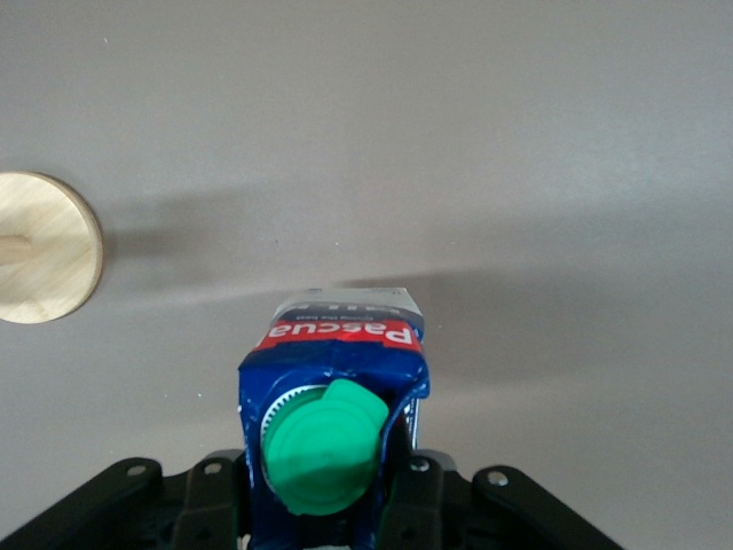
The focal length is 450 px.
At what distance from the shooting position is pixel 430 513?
9.2 cm

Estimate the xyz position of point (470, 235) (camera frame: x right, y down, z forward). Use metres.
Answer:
(0.081, -0.036, 0.360)

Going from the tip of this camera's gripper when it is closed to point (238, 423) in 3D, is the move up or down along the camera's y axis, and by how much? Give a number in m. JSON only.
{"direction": "down", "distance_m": 0.062}

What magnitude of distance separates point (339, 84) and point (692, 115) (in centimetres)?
27.9

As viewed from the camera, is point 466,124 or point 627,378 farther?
point 627,378

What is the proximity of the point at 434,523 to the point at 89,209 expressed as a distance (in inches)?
15.08

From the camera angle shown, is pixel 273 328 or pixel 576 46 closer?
pixel 273 328

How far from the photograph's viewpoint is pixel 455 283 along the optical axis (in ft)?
1.199

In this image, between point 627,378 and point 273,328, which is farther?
point 627,378

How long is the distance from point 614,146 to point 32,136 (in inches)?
18.43

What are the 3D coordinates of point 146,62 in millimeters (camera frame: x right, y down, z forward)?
(-178, -172, 349)

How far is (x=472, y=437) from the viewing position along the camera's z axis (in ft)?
1.251

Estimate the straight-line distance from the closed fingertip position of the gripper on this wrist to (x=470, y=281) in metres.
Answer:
0.229

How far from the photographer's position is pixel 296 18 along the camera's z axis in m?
0.343

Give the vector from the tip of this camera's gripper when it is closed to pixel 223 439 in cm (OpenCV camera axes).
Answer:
(-11.7, 7.7, 22.1)

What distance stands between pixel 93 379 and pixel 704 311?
52.1 cm

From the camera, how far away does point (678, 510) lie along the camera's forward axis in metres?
0.386

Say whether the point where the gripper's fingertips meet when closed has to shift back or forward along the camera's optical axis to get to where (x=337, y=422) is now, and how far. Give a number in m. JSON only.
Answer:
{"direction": "back", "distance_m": 0.054}

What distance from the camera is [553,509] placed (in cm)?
9.8

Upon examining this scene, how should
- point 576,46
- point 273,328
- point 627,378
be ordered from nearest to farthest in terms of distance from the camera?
point 273,328
point 576,46
point 627,378

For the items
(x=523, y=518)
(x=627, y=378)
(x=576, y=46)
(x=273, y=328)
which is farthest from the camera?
(x=627, y=378)

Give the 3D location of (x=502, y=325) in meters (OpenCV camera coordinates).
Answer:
(0.110, 0.038, 0.369)

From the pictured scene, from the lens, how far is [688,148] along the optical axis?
0.349m

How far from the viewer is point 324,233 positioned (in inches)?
14.26

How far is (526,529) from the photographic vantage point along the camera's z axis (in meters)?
0.093

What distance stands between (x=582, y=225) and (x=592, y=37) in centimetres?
14.5

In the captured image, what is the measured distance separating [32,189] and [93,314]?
110mm
